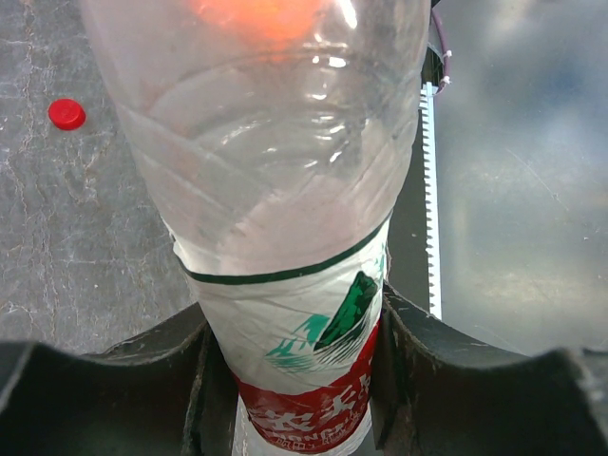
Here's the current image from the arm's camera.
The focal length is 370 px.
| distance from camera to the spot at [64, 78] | 39.9 centimetres |
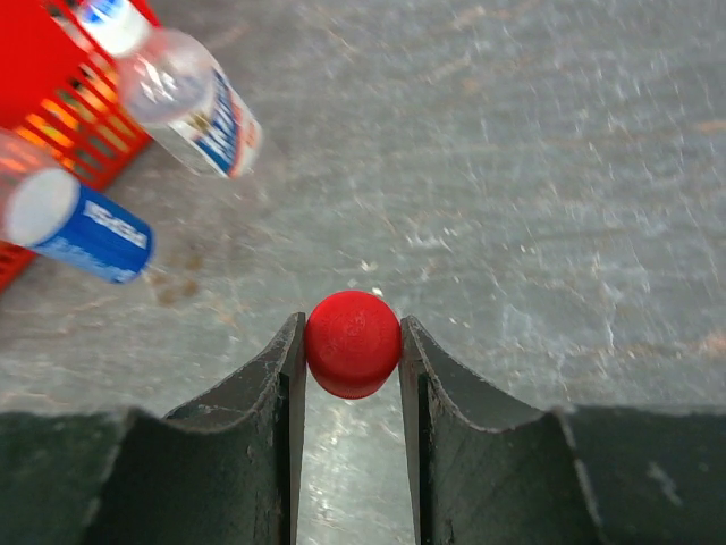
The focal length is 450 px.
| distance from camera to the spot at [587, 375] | 29.7 centimetres |
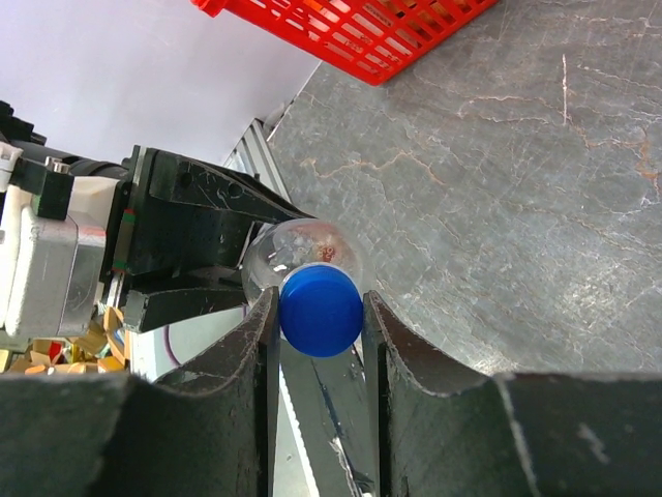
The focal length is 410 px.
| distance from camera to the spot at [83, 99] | 64.2 centimetres |
